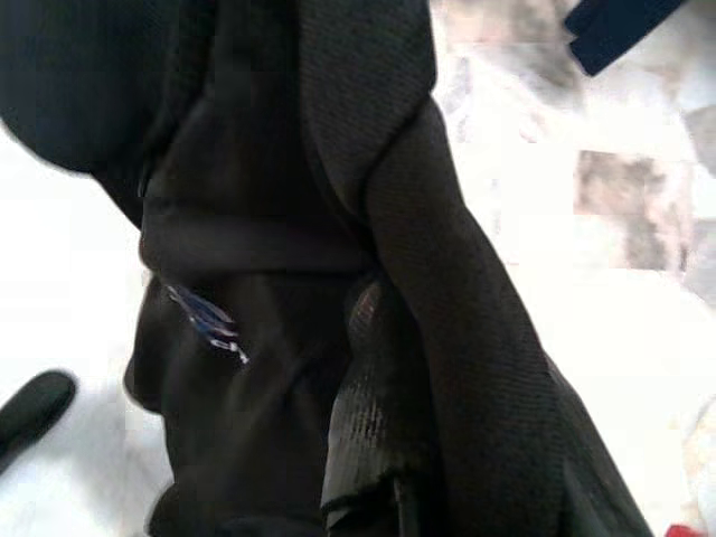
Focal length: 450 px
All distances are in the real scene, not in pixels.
Kindly provide the distance between point (503, 220) and point (44, 262). A rough figure will do. Spell it out.
Answer: eighty-four centimetres
Distance between point (545, 50) and point (672, 377) please
A rough figure will do. Spell it out.
Answer: eighty-one centimetres
At what distance from the camera does point (341, 53) appear? A rough figure will do. Spell it out.
Answer: six centimetres
If you measured from the camera, would point (672, 377) or point (44, 262) be closer?
Answer: point (44, 262)
